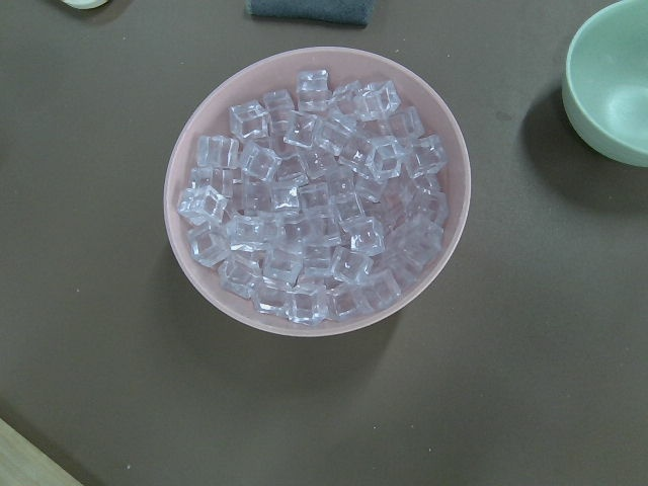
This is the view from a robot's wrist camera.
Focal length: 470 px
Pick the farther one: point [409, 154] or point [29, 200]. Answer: Point [29, 200]
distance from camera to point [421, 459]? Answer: ~0.332 m
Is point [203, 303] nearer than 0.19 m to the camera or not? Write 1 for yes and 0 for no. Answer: 0
